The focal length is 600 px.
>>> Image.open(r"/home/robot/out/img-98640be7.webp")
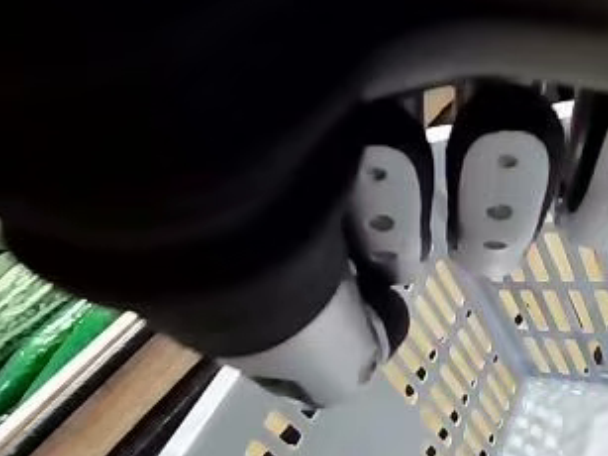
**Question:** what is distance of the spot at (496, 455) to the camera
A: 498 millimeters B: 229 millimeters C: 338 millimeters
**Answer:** C

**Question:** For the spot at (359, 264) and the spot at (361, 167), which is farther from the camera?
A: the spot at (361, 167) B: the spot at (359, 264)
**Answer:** B

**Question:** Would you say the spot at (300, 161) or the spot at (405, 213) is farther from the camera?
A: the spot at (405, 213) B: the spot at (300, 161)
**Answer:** A

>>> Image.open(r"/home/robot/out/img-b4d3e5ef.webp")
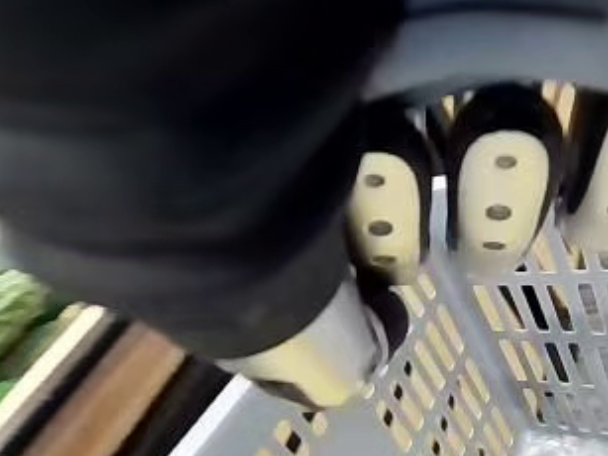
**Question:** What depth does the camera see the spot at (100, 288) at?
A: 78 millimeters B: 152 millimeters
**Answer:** A

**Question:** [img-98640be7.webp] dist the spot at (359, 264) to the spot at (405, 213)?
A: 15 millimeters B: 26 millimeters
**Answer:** A

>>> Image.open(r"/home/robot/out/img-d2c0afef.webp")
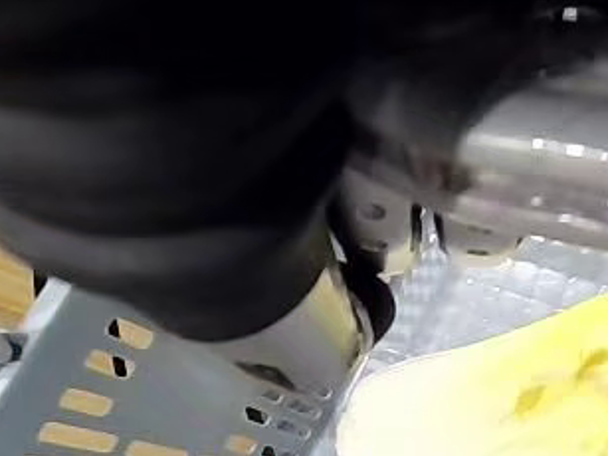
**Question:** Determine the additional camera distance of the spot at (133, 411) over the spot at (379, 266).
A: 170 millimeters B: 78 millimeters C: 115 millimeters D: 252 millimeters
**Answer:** A

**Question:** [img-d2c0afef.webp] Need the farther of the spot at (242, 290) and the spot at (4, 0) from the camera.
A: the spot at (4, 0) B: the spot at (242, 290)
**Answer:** B

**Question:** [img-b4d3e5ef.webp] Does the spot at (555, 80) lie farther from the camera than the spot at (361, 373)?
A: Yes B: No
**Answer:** B

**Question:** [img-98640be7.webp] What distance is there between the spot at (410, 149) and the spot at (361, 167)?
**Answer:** 8 millimeters

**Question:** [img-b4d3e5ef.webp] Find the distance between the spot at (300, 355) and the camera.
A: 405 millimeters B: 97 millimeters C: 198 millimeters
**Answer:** B

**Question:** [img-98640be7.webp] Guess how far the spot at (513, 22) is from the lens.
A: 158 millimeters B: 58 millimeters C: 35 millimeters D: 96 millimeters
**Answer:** B

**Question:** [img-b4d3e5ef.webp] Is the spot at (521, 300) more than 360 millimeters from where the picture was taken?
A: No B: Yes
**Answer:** A

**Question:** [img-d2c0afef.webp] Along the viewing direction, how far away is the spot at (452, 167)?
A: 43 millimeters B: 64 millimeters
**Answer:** B

